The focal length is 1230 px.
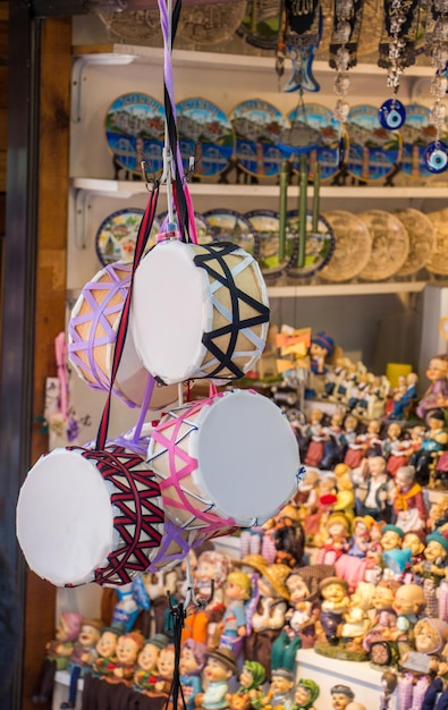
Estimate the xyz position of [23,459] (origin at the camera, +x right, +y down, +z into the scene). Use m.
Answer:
(-0.51, 0.27, 3.13)

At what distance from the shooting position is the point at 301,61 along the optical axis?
3.05 m

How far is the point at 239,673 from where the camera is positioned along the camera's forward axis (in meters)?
2.86

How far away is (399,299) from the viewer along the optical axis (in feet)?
10.9

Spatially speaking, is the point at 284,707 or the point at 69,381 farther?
the point at 69,381

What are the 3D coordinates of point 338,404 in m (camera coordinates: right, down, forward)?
(0.30, 0.13, 3.22)

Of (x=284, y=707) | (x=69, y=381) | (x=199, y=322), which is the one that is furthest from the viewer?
(x=69, y=381)

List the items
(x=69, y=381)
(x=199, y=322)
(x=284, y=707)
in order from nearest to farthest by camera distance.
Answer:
(x=199, y=322) < (x=284, y=707) < (x=69, y=381)

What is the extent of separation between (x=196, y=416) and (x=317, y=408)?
6.02 feet

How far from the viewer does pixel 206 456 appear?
55.7 inches

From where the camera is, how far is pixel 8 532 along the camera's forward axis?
10.2 feet

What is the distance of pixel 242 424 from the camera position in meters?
1.43

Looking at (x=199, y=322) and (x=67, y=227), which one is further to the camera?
(x=67, y=227)

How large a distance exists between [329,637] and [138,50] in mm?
1486

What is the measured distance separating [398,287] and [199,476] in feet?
6.58

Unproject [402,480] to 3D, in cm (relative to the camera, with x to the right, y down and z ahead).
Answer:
(41, 29, 283)

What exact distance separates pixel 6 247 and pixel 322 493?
3.32 ft

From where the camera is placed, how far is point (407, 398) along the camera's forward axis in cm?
310

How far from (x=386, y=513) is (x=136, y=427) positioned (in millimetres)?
1469

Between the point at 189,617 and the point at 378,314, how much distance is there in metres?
1.01

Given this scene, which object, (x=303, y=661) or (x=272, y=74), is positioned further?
(x=272, y=74)

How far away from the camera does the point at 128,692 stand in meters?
2.90

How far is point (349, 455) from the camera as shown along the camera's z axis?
305 centimetres
